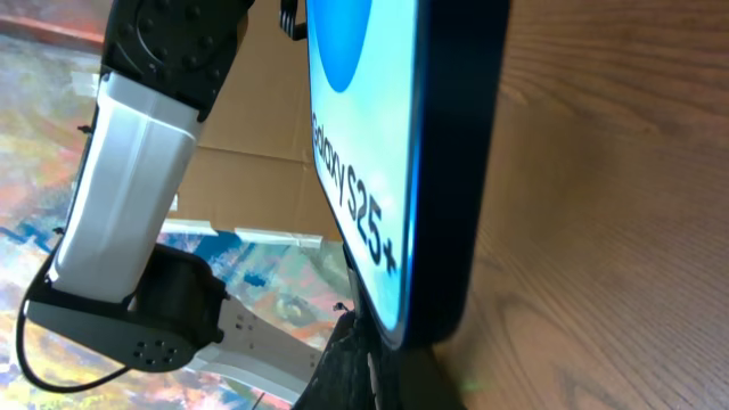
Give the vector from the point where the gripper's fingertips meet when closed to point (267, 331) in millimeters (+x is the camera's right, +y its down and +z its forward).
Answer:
(-99, 101, 295)

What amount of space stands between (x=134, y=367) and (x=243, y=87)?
0.684m

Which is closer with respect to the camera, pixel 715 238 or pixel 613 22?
pixel 715 238

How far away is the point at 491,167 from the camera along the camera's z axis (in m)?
0.473

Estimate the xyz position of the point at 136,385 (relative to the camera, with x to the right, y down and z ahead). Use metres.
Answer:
(-0.672, 0.545, 1.094)

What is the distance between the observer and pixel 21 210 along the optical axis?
2.889 ft

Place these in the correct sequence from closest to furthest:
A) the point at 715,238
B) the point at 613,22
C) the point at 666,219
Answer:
the point at 715,238 → the point at 666,219 → the point at 613,22

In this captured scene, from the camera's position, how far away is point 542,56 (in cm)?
40.5

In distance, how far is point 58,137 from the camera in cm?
84.2

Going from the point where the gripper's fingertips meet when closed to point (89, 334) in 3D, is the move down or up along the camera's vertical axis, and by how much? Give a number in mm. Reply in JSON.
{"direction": "down", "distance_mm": 61}

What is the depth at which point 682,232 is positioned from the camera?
0.248 metres

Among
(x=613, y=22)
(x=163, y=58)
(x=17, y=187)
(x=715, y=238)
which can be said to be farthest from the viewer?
(x=17, y=187)

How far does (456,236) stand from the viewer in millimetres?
42

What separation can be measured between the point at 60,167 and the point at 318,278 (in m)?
0.696

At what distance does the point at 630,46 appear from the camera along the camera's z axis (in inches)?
11.95

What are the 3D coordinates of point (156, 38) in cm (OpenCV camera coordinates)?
(-10.6, -8.5, 18.9)

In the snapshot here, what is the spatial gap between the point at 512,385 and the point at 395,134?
423mm

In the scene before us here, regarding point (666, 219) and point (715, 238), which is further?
point (666, 219)

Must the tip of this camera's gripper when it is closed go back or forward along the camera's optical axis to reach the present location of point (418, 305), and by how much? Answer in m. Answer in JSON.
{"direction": "back", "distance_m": 0.049}

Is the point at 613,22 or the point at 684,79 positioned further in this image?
the point at 613,22

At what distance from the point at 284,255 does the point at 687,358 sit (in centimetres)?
91.6

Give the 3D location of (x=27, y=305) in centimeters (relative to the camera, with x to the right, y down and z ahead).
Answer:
(-22.5, 6.9, 24.7)

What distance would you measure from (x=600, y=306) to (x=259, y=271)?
90.1 cm

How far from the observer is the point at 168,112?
0.681 ft

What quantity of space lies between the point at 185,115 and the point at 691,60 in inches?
13.35

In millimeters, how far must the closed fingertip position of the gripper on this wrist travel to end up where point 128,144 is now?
193

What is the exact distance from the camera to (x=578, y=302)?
320 millimetres
